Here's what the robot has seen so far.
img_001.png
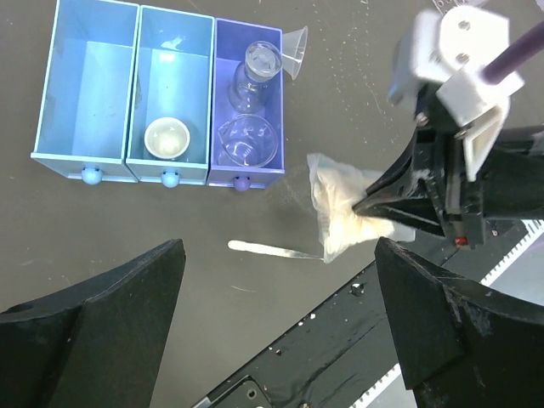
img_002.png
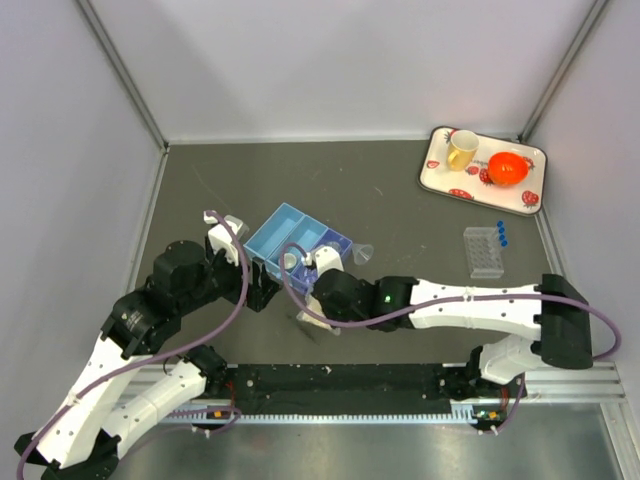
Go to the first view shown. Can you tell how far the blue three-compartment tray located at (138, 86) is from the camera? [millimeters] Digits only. 328
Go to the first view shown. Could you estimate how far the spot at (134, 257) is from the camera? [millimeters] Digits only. 360
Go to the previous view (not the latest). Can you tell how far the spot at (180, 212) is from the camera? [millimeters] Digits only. 379
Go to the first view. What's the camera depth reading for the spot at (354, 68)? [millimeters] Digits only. 469
